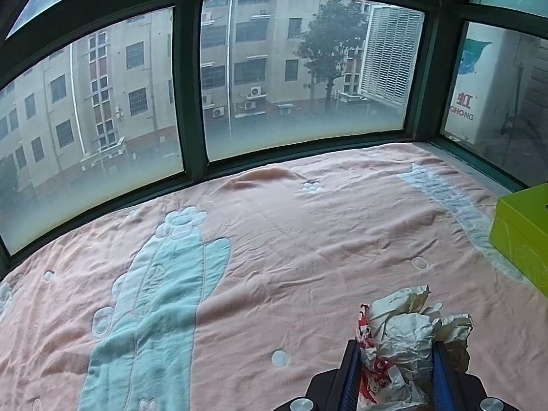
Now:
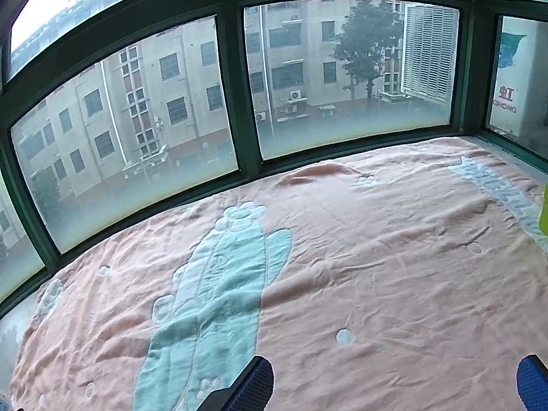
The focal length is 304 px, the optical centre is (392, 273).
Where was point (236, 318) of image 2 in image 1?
[172, 335]
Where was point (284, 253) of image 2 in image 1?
[222, 264]
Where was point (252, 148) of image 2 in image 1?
[198, 150]
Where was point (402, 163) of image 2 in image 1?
[349, 169]
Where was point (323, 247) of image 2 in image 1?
[262, 259]
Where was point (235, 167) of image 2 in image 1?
[181, 168]
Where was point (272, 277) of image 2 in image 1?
[208, 291]
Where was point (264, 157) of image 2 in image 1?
[212, 158]
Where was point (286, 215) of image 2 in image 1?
[226, 223]
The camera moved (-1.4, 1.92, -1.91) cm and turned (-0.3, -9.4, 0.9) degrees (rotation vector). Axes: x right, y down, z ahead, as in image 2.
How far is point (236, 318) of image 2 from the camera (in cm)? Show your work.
Match in image 1: (172, 335)
Lens distortion: too large to triangulate
Depth by eye ≈ 34.0 cm
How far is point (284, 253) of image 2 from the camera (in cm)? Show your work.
Match in image 1: (222, 264)
Lens distortion: too large to triangulate
Depth by eye ≈ 42.9 cm
